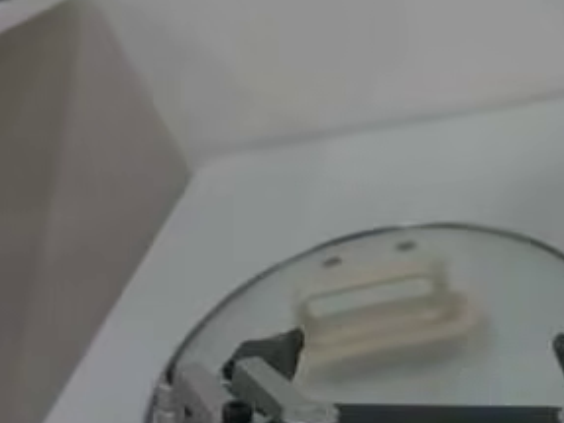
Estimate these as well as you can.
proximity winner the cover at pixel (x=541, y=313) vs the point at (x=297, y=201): The cover at pixel (x=541, y=313)
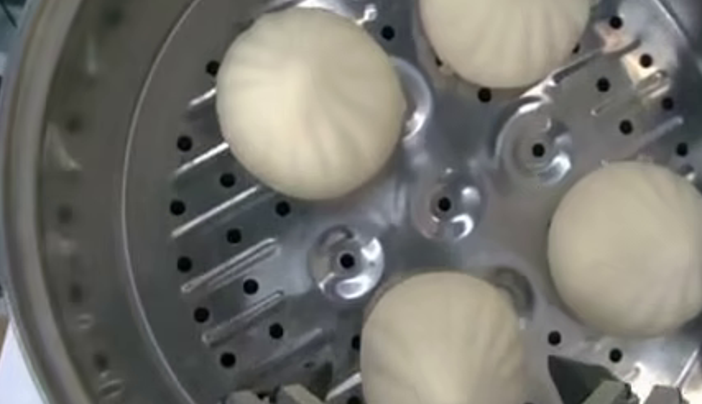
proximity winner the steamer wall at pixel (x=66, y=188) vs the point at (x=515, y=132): The steamer wall at pixel (x=66, y=188)
